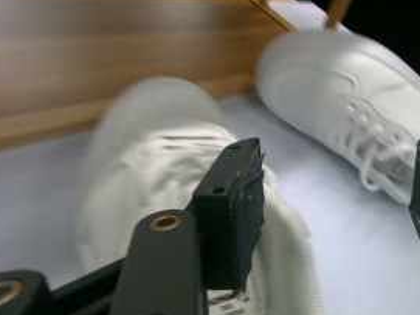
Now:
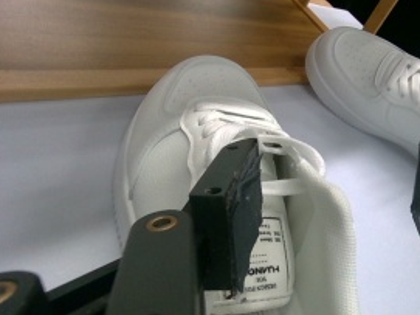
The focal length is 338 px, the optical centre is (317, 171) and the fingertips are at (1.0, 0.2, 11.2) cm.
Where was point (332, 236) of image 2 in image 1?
[288, 255]
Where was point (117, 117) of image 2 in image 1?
[69, 156]
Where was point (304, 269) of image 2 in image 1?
[274, 288]
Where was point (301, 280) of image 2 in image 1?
[273, 298]
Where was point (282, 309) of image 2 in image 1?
out of view
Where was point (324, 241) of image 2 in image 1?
[283, 260]
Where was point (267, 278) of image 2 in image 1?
[233, 305]
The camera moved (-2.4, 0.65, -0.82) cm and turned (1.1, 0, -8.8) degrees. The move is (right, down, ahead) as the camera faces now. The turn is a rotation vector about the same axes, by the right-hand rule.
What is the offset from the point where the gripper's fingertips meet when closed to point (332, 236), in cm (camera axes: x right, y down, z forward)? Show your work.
Same point in image 1: (288, 255)
Lens distortion: small
Corrected for the turn = (288, 255) rotated by (-1.1, 0, 8.8) degrees = (275, 256)
Parallax in x = 275 − 332 = -57 px
Pixels from centre = 275 − 317 = -42 px
Depth = (focal length × move right − pixels from centre × move ahead) ÷ parallax = (338 × (-2.4) − (-42) × (-0.82)) ÷ (-57) = (-811.2 − 34.44) ÷ (-57) = -845.64 ÷ (-57) = 14.8 cm
Right of the camera = (x − centre x) × depth ÷ focal length = (332 − 317) × 14.8 ÷ 338 = 0.7 cm
Down from the camera = (y − centre y) × depth ÷ focal length = (236 − 171) × 14.8 ÷ 338 = 2.8 cm
Offset = (right, down, depth) − fingertips = (0.7, 2.8, 14.8) − (1.0, 0.2, 11.2) = (-0.3, 2.6, 3.6) cm
If I closed now, would that point be between the fingertips? no
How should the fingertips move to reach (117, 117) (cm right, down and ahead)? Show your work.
Same point in image 1: (69, 156)
Lens distortion: small
Corrected for the turn = (69, 156) rotated by (-1.1, 0, 8.8) degrees = (74, 125)
Parallax in x = 74 − 117 = -43 px
Pixels from centre = 74 − 317 = -243 px
Depth = (focal length × move right − pixels from centre × move ahead) ÷ parallax = (338 × (-2.4) − (-243) × (-0.82)) ÷ (-43) = (-811.2 − 199.26) ÷ (-43) = -1010.46 ÷ (-43) = 23.5 cm
Right of the camera ≈ -14.1 cm
Down from the camera ≈ -3.8 cm
Offset = (right, down, depth) − fingertips = (-14.1, -3.8, 23.5) − (1.0, 0.2, 11.2) = (-15.1, -4.0, 12.3) cm
If I closed now, would that point be between the fingertips? no
